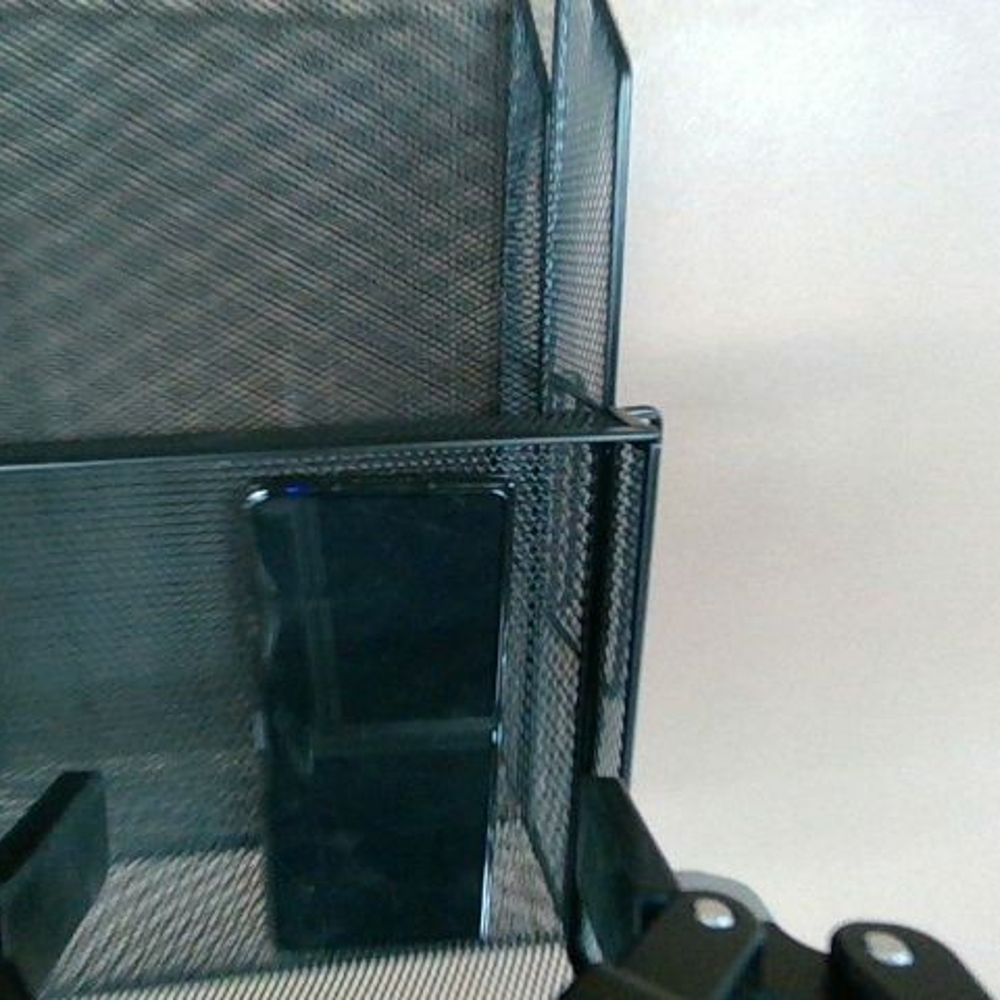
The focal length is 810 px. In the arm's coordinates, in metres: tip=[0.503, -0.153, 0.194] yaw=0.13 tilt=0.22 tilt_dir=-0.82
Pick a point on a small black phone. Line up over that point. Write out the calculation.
Small black phone: at (382, 578)
Spot straight below the gripper: (331, 651)
Offset right in the picture ≈ 0.014 m
Offset up in the picture ≈ 0.022 m
Picture right, in the arm's axes = (cos(yaw), sin(yaw)) = (cos(0.13), sin(0.13)) = (0.992, 0.130)
Picture up, in the arm's axes = (-sin(yaw), cos(yaw)) = (-0.130, 0.992)
Move = offset right × picture right + offset up × picture up = 0.014 × (0.992, 0.130) + 0.022 × (-0.130, 0.992) = (0.011, 0.024) m
Goal = tip + move = (0.503, -0.153) + (0.011, 0.024) = (0.514, -0.129) m
Distance to move = √(0.011² + 0.024²) = 0.026 m
Lined up to begin with (within 0.02 m)? 0.026 ≥ 0.02, so no
